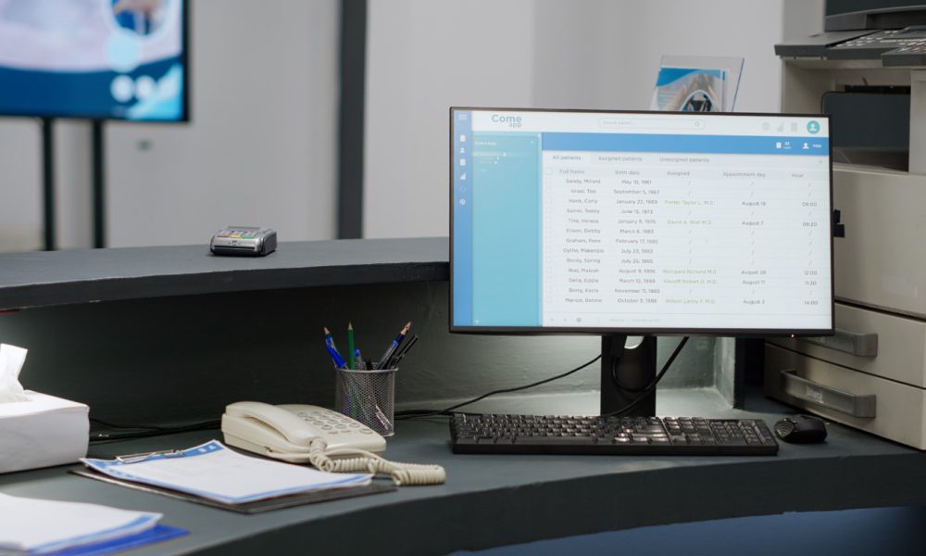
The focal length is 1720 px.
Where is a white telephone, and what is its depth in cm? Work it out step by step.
Position in the image: (317, 440)
Edge pixels: (222, 416), (444, 475)
Size in the image = √((444 - 222)² + (475 - 416)²) = 230 px
True size ≈ 29.0 cm
Distance = focal length · true size / size in the image = 1720 · 29.0 / 230 = 216.9 cm
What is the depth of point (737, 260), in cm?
233.7
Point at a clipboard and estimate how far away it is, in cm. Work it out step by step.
Position in the image: (245, 505)
Edge pixels: (68, 472), (395, 488)
Size in the image = √((395 - 68)² + (488 - 472)²) = 327 px
True size ≈ 37.9 cm
Distance = focal length · true size / size in the image = 1720 · 37.9 / 327 = 199.4 cm
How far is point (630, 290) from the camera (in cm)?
233.0
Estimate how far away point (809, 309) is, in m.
2.343
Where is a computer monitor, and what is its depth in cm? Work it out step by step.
Position in the image: (639, 227)
Edge pixels: (450, 227), (831, 233)
Size in the image = √((831 - 450)² + (233 - 227)²) = 381 px
True size ≈ 51.7 cm
Distance = focal length · true size / size in the image = 1720 · 51.7 / 381 = 233.4 cm
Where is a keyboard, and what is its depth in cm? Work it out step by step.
Position in the image: (608, 435)
Edge pixels: (450, 433), (775, 441)
Size in the image = √((775 - 450)² + (441 - 433)²) = 325 px
True size ≈ 42.4 cm
Distance = focal length · true size / size in the image = 1720 · 42.4 / 325 = 224.4 cm
